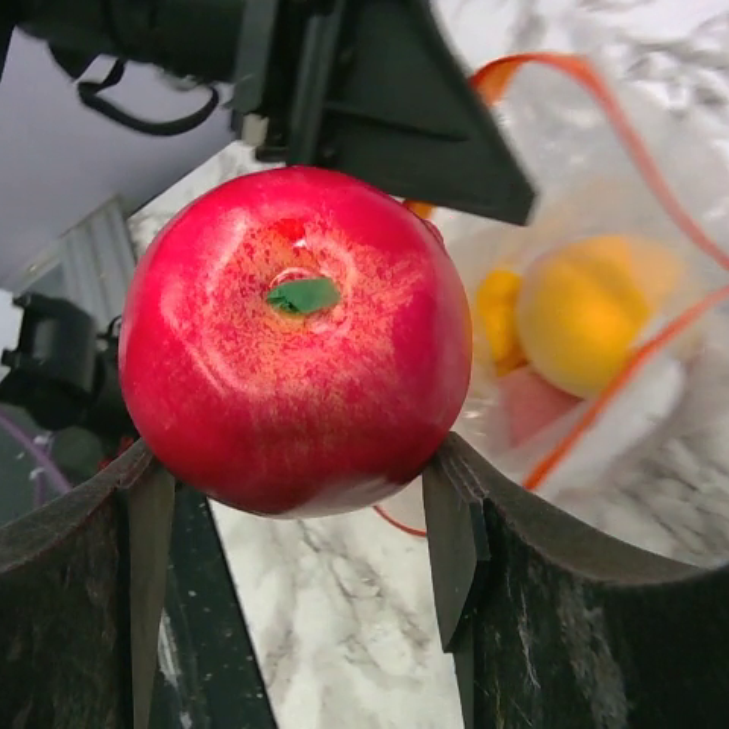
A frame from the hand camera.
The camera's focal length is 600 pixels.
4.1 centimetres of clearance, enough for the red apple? nope
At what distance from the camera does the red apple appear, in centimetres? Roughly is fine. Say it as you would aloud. ten centimetres
